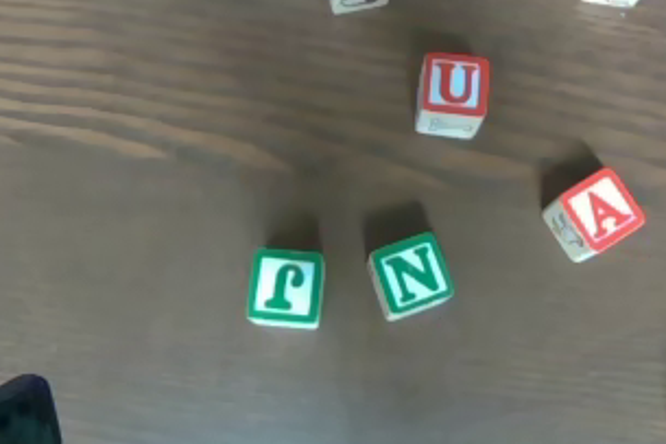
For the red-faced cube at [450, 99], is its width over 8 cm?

No.

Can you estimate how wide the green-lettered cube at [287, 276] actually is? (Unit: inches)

1.2 in.

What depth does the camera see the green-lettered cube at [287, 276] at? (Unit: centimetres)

30.2 cm.

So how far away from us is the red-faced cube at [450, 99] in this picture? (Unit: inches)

12.9 in.

